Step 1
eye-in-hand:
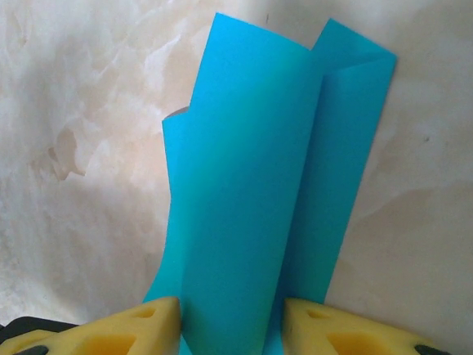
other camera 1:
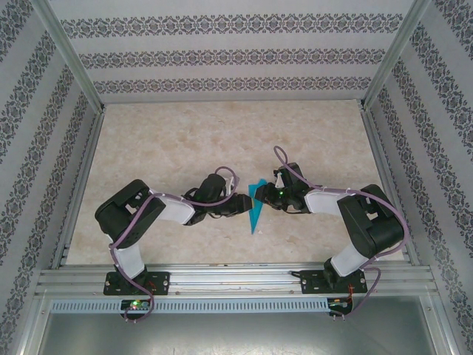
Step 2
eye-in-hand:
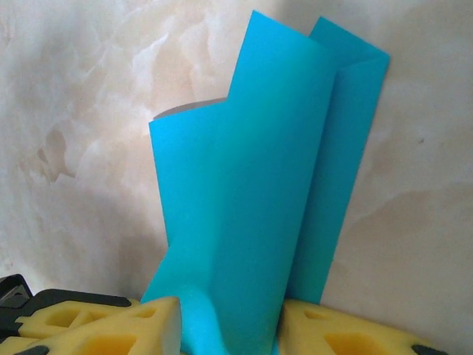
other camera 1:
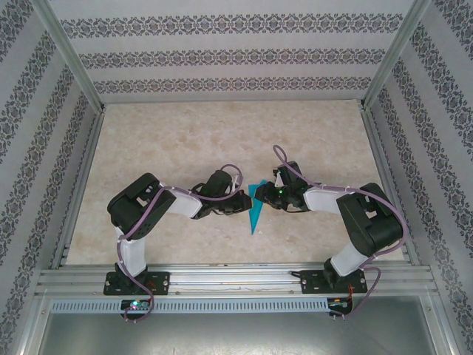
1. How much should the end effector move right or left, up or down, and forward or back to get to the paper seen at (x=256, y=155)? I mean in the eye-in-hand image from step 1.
right: 0.005 m / up: 0.047 m / forward: 0.003 m
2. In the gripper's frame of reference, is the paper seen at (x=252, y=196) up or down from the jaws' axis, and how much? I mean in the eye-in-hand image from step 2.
up: 0.040 m
